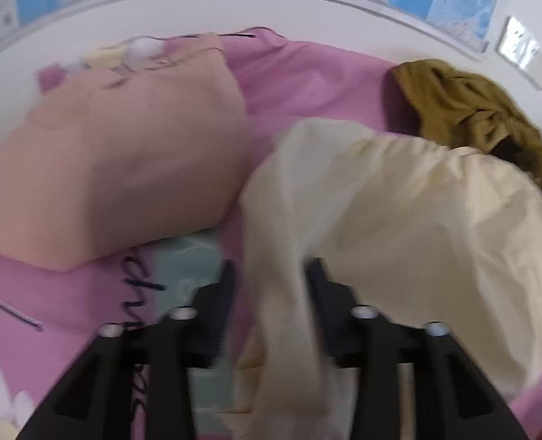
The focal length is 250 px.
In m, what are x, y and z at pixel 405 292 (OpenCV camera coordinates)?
(0.072, 0.040, 0.117)

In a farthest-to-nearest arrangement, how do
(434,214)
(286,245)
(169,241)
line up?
(169,241) → (434,214) → (286,245)

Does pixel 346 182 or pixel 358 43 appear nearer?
pixel 346 182

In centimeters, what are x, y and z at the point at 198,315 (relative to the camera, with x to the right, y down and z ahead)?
(-2.4, 3.3, 7.8)

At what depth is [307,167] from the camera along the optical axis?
136 millimetres

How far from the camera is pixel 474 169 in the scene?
0.540 ft

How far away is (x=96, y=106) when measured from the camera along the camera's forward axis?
0.149m

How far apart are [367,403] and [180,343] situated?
0.055 m

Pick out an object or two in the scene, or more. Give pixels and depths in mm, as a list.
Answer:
- folded peach garment [109,169]: 143 mm
- large cream garment [412,226]: 128 mm
- pink bed sheet [311,73]: 273 mm

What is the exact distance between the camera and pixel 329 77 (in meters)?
0.277

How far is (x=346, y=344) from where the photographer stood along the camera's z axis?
69 mm

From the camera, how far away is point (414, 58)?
0.262 metres

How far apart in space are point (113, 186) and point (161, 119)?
6.3 centimetres

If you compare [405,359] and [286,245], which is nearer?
[405,359]

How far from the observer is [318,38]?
0.834 ft

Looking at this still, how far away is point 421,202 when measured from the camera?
0.444 ft

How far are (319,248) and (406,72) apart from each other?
0.944ft
